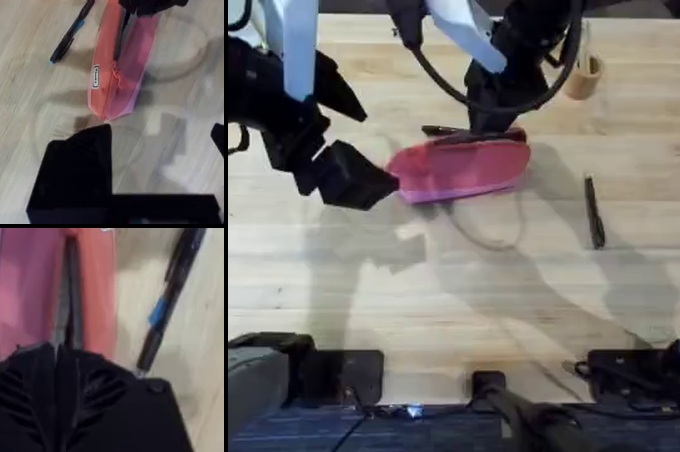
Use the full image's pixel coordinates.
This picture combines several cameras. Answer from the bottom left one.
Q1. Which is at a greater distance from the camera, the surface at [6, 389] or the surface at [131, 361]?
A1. surface at [131, 361]

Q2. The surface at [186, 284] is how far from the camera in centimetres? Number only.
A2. 33.6

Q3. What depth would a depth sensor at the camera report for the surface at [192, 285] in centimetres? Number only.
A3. 33.8

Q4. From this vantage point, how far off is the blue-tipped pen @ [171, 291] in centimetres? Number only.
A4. 32.9

